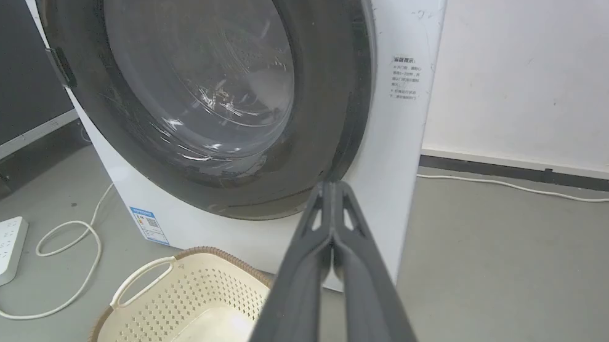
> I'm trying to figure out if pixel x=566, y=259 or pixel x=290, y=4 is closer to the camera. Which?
Pixel x=290, y=4.
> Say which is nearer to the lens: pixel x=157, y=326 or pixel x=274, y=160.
Pixel x=274, y=160.
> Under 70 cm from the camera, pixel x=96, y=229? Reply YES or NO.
NO.
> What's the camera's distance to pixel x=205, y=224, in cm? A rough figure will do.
63 cm.
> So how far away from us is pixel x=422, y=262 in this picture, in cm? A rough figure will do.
68 cm.
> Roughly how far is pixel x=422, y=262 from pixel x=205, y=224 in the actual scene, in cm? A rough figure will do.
49 cm.
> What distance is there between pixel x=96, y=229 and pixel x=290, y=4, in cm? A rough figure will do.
87 cm.
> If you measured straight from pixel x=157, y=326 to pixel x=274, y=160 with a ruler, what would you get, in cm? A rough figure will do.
40 cm.
